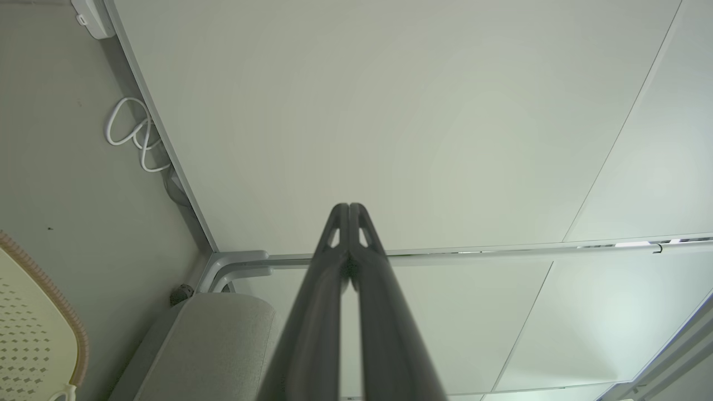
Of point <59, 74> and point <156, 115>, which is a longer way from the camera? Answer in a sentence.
Between point <59, 74> and point <156, 115>, the greater distance from the camera belongs to point <156, 115>.

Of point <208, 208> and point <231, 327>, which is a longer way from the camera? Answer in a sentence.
Between point <208, 208> and point <231, 327>, the greater distance from the camera belongs to point <208, 208>.

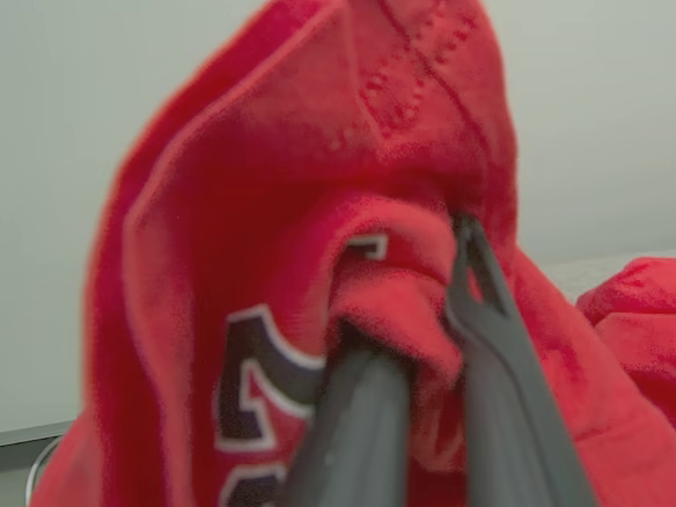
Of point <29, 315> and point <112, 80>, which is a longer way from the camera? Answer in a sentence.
Between point <29, 315> and point <112, 80>, the greater distance from the camera belongs to point <29, 315>.

